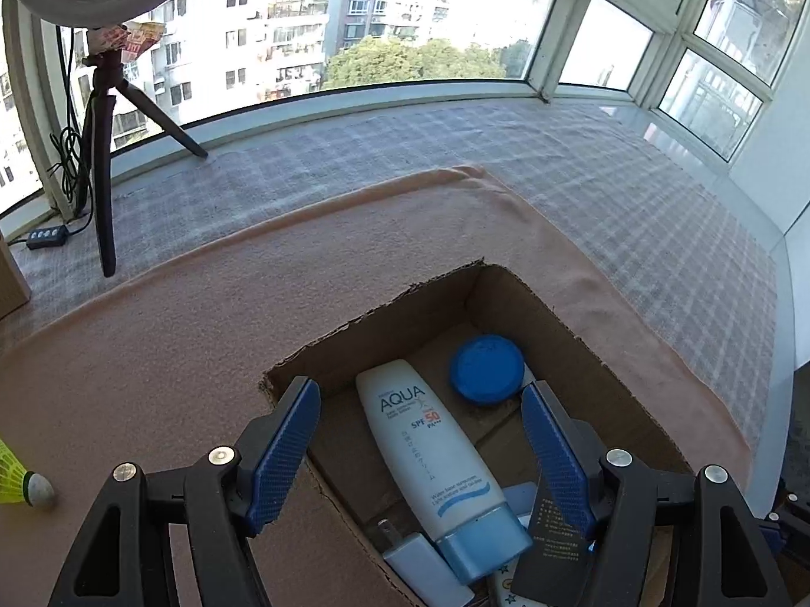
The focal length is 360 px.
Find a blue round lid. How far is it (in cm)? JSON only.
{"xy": [488, 368], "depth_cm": 23.8}
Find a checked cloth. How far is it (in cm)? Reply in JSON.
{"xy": [626, 190], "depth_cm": 52.1}
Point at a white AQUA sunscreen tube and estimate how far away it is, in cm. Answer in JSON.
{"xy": [431, 444], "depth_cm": 18.1}
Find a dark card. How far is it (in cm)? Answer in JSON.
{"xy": [555, 550], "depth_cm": 15.1}
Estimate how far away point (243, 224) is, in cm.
30.7
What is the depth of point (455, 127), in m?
0.519
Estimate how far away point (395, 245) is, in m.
0.324
